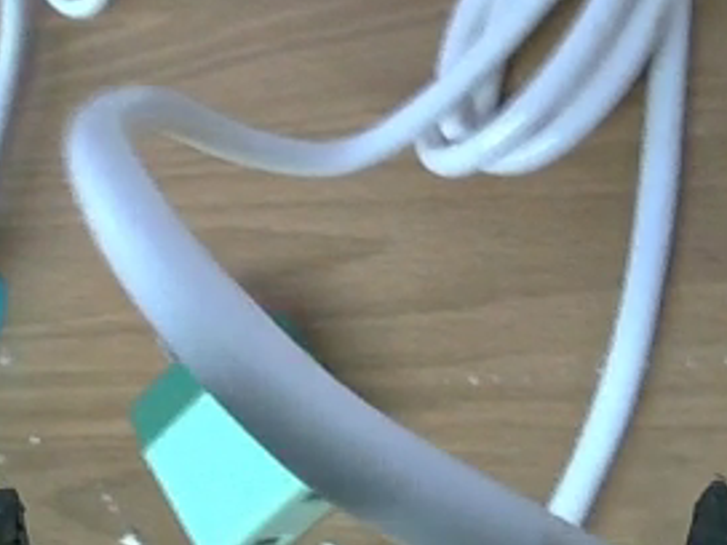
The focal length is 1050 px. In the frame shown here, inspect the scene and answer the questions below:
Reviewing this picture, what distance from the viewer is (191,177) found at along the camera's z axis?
0.286m

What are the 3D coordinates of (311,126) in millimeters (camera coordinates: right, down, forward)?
(-13, -37, 266)

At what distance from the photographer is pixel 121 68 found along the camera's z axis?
307 mm

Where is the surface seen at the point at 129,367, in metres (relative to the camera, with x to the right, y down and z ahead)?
(-0.064, 0.025, 0.287)

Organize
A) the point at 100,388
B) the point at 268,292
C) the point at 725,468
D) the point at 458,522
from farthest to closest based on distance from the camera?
the point at 100,388
the point at 268,292
the point at 725,468
the point at 458,522

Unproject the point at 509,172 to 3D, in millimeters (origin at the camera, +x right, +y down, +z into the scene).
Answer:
(31, -22, 222)

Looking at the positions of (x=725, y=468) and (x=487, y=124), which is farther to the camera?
(x=487, y=124)

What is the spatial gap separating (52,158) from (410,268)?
13.3 centimetres

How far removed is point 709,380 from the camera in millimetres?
206

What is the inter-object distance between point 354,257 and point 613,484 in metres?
0.081

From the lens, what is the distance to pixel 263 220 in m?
0.270

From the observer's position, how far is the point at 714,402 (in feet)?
0.671

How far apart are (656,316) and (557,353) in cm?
2.4

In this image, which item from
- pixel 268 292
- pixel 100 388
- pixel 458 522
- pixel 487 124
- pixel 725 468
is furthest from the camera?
pixel 100 388

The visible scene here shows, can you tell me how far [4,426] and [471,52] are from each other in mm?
181

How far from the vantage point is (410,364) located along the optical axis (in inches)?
9.48

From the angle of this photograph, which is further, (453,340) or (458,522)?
(453,340)

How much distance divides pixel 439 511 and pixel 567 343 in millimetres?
144

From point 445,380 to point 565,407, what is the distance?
29 mm

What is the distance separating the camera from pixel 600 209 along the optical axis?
0.728 feet

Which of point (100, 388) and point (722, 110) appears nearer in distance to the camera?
point (722, 110)

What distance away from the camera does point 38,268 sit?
0.313 meters

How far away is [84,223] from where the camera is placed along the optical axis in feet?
1.003
